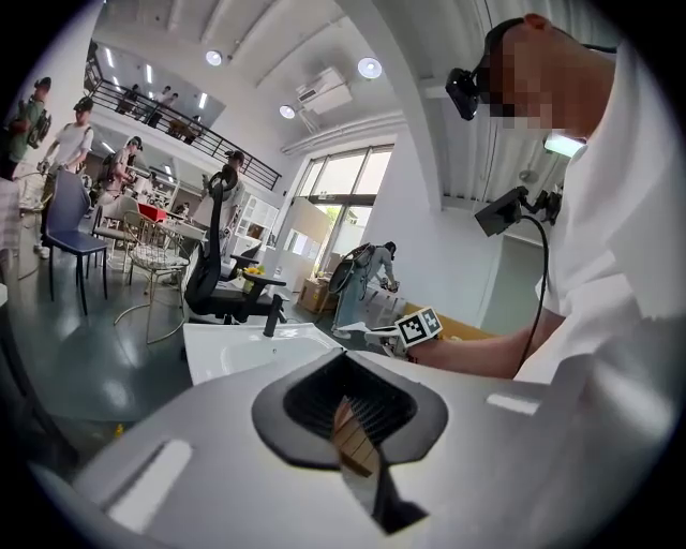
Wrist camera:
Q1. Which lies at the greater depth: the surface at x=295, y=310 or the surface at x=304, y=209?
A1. surface at x=304, y=209

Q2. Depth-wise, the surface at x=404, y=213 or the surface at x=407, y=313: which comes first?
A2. surface at x=407, y=313

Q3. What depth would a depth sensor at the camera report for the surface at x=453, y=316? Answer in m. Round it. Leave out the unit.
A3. 2.1

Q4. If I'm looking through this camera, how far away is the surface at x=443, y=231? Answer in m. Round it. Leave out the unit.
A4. 2.4

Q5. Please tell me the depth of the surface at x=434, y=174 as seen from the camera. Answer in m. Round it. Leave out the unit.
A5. 1.7

